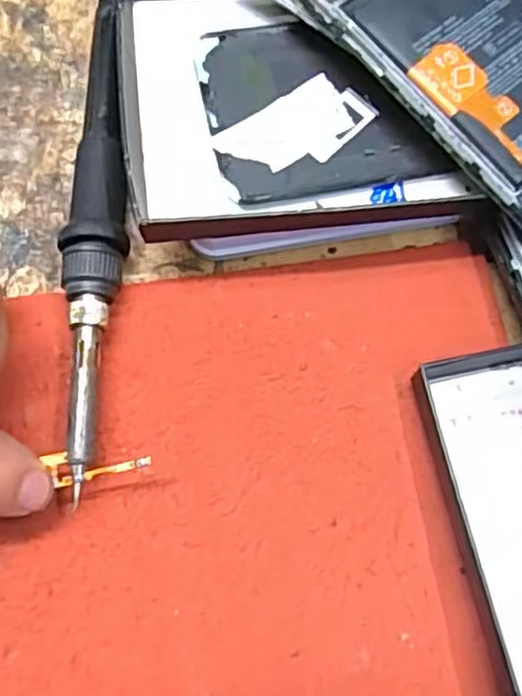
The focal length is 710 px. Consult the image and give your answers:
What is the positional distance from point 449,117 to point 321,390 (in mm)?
100

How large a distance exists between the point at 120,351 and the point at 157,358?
0.040 feet

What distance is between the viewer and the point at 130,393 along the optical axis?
0.239 metres

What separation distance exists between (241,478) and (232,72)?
0.142 m

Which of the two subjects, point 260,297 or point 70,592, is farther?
point 260,297

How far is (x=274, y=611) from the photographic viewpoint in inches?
8.89

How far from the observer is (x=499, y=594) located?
0.219m

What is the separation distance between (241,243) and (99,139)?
6.1cm

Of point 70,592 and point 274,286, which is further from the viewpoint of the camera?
point 274,286

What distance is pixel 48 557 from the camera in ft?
0.741

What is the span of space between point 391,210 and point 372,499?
9.4 centimetres

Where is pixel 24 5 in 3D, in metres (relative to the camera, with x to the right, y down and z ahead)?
(-0.093, -0.134, 0.274)

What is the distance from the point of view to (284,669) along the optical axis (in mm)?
222

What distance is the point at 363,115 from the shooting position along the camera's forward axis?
0.245 metres

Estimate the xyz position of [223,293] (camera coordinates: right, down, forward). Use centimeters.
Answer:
(-1.3, -1.9, 24.8)

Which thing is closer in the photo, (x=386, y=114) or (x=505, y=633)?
(x=505, y=633)

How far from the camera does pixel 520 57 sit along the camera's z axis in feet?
0.740

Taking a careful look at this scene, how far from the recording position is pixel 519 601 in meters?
0.217

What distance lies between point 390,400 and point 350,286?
4.2cm

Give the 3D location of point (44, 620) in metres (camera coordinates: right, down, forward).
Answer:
(-0.063, 0.080, 0.222)

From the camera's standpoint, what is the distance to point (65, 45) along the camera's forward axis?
27.1cm
